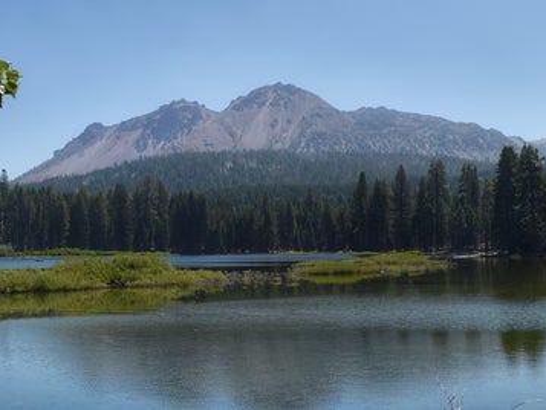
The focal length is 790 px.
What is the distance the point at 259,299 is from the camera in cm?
4234

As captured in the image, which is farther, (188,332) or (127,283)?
(127,283)

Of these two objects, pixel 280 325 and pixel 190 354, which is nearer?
pixel 190 354

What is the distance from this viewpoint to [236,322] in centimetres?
3103

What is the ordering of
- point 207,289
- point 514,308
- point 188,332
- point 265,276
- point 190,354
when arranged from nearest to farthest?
point 190,354 < point 188,332 < point 514,308 < point 207,289 < point 265,276

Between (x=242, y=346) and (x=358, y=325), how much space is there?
6917mm

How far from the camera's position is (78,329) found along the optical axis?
1141 inches

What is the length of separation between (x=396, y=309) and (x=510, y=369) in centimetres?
1568

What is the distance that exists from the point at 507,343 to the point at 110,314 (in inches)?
699

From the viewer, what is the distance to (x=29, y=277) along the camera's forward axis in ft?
161

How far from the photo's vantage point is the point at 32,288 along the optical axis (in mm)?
48799

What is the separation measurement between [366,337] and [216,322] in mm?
7247

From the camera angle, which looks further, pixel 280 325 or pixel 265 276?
pixel 265 276

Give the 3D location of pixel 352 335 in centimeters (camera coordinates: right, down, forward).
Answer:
(270, 444, 2666)

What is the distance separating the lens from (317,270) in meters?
71.1

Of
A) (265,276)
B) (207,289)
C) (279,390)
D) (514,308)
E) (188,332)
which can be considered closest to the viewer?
(279,390)

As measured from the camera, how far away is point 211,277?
58006 millimetres

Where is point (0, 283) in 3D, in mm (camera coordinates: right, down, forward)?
(-16359, 4732, 47579)

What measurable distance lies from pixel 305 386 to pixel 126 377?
4639 mm

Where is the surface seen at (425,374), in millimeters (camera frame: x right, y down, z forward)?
(3768, 4161, 19290)

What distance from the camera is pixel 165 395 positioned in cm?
1725

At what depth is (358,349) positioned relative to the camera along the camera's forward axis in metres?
23.5

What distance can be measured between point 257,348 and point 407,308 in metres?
14.0
